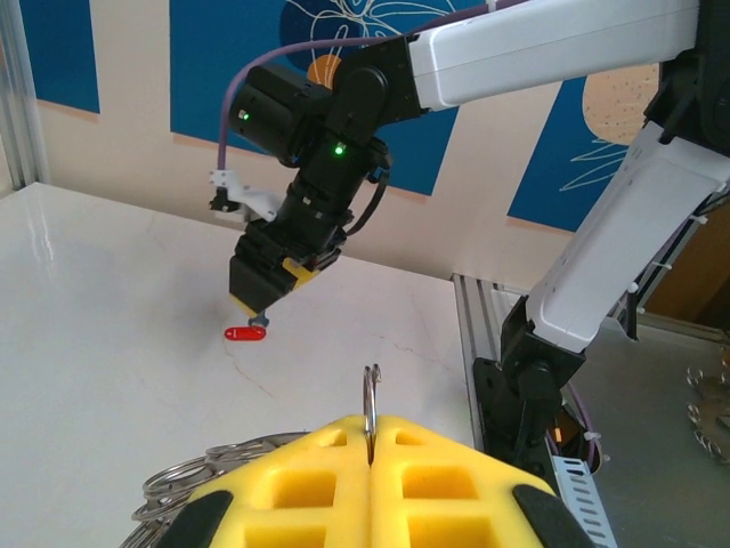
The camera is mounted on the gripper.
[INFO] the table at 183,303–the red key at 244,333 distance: 95 mm
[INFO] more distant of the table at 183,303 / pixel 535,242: pixel 535,242
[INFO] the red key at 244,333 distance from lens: 536 mm
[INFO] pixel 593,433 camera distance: 517 mm
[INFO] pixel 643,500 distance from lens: 463 mm
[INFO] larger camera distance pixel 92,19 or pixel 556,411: pixel 92,19
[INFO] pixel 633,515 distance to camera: 446 mm
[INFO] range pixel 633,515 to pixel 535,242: 406 mm
